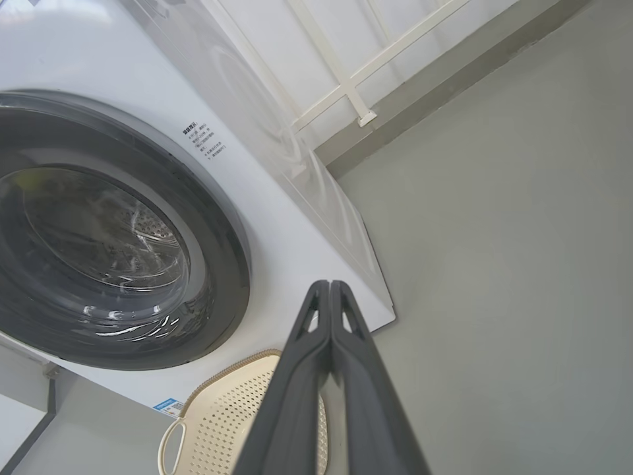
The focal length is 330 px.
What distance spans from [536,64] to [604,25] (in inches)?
7.44

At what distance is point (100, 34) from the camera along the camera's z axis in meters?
0.329

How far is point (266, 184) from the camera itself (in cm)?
43.4

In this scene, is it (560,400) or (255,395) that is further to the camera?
(255,395)

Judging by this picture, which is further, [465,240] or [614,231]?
[465,240]

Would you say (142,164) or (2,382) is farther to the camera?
(2,382)

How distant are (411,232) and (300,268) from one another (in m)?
0.364

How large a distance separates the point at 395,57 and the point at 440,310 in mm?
1018

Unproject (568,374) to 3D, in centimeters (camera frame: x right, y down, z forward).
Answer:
(32.3, 17.6, 40.2)

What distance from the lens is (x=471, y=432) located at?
0.428 meters

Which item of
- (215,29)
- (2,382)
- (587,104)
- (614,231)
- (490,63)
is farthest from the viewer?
(2,382)

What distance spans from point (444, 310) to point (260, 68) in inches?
38.01

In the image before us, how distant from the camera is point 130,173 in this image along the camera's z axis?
15.15 inches

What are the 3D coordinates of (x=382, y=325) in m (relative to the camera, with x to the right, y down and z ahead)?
(0.124, 0.167, 0.608)

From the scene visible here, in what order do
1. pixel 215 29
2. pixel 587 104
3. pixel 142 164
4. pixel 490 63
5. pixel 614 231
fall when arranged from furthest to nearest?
pixel 490 63 > pixel 587 104 > pixel 215 29 > pixel 614 231 > pixel 142 164

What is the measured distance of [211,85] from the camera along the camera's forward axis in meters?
0.419

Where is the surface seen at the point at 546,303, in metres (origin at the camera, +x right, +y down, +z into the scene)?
(0.346, 0.099, 0.477)

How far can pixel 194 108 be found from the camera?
378 millimetres

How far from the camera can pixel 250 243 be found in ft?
1.585

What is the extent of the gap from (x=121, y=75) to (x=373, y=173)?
854mm

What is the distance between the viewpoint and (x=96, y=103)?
14.48 inches

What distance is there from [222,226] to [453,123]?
85.8 centimetres

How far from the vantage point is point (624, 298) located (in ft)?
1.362
